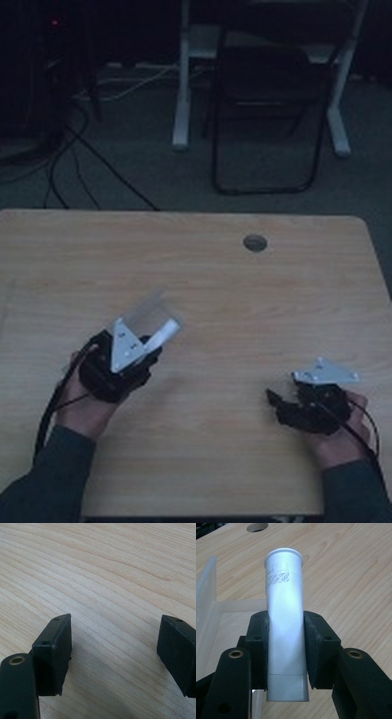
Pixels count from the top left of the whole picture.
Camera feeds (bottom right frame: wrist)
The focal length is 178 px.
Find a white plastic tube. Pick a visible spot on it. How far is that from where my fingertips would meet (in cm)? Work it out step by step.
Where the fingertips would meet: at (284, 632), depth ≈ 11.4 cm
White plastic tube: at (284, 600), depth ≈ 9.6 cm
Forward = object depth - fingertip depth = 9.6 - 11.4 = -1.8 cm
Right of the fingertips ≈ -0.1 cm
Down from the fingertips ≈ -1.9 cm
Distance = √(forward² + right² + down²) = √((-1.8)² + (-0.1)² + (-1.9)²) = 2.6 cm
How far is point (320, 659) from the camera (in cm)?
7.6
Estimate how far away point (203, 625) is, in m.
0.200
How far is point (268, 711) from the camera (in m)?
0.161
